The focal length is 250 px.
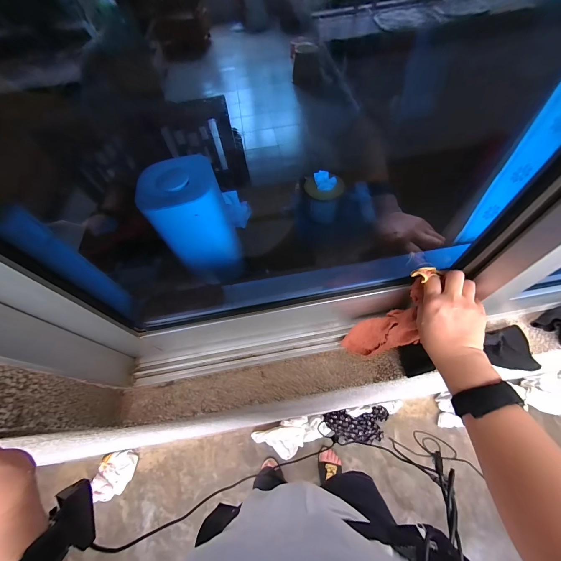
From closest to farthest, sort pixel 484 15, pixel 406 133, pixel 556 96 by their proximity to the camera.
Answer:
pixel 556 96, pixel 484 15, pixel 406 133

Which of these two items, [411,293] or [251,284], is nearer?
[411,293]

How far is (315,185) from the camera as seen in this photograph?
806mm

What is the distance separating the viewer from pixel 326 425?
112.7 centimetres

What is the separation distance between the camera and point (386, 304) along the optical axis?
1.484 feet

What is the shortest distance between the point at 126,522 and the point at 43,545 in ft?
3.637

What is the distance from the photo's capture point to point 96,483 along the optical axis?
1087 millimetres

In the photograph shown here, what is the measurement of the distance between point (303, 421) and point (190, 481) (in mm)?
554

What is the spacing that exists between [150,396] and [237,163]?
88.4 centimetres

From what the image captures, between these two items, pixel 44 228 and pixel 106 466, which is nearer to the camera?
pixel 44 228

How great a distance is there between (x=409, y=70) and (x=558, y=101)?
190.4 centimetres

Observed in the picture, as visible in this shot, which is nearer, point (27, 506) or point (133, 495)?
point (27, 506)

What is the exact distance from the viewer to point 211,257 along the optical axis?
71.5 centimetres

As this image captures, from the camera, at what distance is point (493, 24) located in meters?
1.359

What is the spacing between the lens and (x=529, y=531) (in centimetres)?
21.9

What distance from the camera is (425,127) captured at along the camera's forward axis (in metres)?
1.947

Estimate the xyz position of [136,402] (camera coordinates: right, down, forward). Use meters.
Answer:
(-0.243, 0.206, 0.424)

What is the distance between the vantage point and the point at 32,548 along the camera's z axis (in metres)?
0.255

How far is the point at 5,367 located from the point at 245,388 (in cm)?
29.5

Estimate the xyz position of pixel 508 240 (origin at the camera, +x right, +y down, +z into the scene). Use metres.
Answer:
(0.280, -0.049, 0.309)

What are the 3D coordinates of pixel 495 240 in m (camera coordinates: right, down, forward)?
(0.276, -0.052, 0.323)

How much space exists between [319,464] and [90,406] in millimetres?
1048

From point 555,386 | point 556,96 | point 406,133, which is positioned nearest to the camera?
point 556,96
